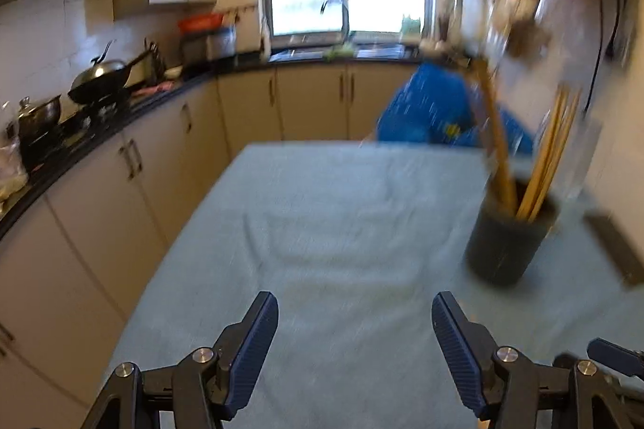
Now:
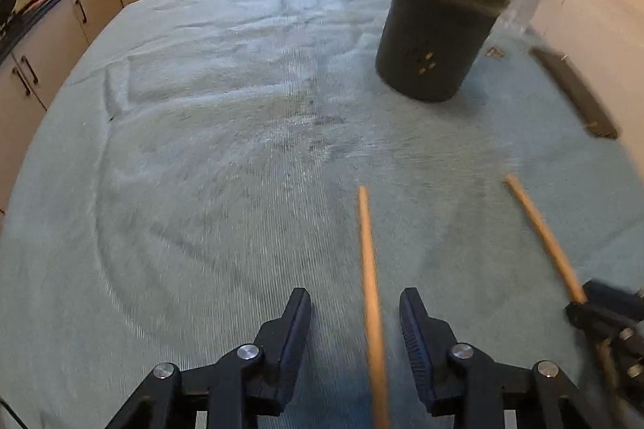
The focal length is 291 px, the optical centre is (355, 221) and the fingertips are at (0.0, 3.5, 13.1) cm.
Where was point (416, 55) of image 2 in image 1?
[494, 256]
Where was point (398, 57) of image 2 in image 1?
[481, 258]
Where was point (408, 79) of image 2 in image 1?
[489, 270]
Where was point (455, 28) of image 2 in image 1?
[518, 242]
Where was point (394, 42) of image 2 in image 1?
[478, 248]
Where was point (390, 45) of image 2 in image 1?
[475, 250]
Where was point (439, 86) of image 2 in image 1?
[508, 277]
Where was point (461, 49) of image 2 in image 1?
[524, 254]
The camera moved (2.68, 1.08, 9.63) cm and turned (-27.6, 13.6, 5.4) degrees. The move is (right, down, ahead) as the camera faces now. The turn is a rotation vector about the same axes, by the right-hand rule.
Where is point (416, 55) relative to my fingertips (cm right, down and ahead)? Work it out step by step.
Match in image 1: (494, 256)
Lens distortion: too large to triangulate
Estimated depth ~ 17.7 cm
Right of the camera ~ 4.3 cm
Down from the camera ~ -11.6 cm
Offset = (right, down, depth) - fingertips = (4.3, -11.6, 17.7) - (0.0, 3.5, 13.1) = (4.3, -15.1, 4.6) cm
Is that point where the fingertips would close? no
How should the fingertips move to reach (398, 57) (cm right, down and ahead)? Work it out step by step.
Match in image 1: (481, 258)
Lens distortion: too large to triangulate
Estimated depth ~ 18.8 cm
Right of the camera ~ 3.2 cm
Down from the camera ~ -12.0 cm
Offset = (right, down, depth) - fingertips = (3.2, -12.0, 18.8) - (0.0, 3.5, 13.1) = (3.2, -15.5, 5.7) cm
Is that point where the fingertips would close? no
